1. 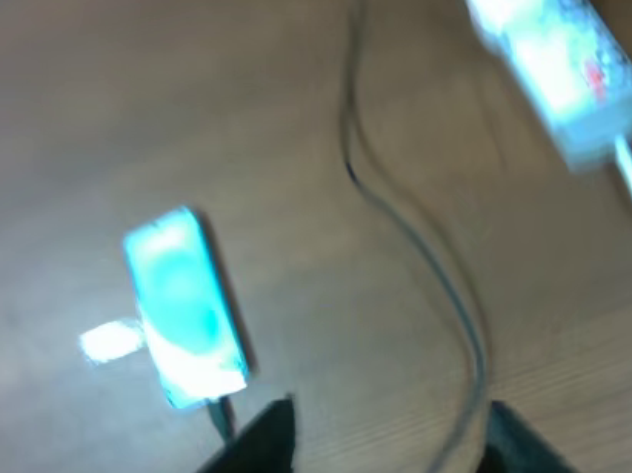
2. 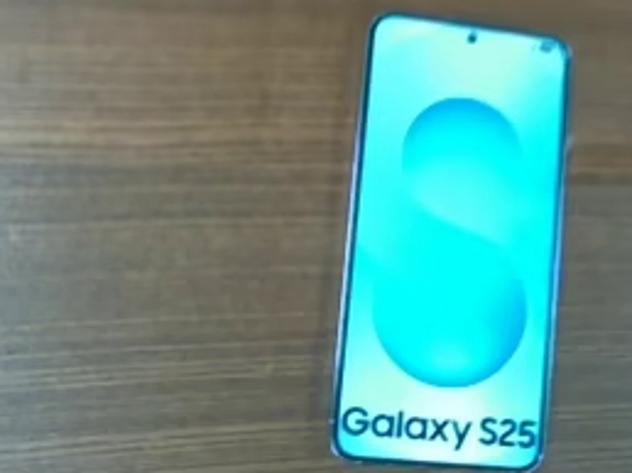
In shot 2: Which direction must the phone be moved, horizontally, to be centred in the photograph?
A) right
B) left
B) left
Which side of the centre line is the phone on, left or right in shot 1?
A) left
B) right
A) left
